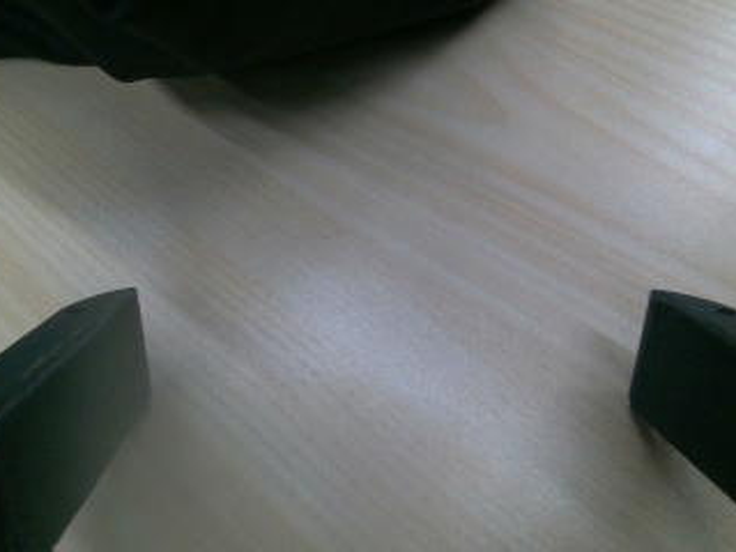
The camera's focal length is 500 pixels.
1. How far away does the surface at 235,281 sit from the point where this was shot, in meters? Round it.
The camera is 0.12 meters from the surface at 235,281.
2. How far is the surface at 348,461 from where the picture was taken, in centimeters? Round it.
The surface at 348,461 sits about 10 centimeters away.
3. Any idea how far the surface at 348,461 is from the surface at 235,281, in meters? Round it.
It's about 0.05 meters.
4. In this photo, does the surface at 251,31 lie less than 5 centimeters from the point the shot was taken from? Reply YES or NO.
NO
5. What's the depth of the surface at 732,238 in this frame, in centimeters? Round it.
13 centimeters, roughly.
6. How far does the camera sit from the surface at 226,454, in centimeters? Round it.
It's about 10 centimeters away.
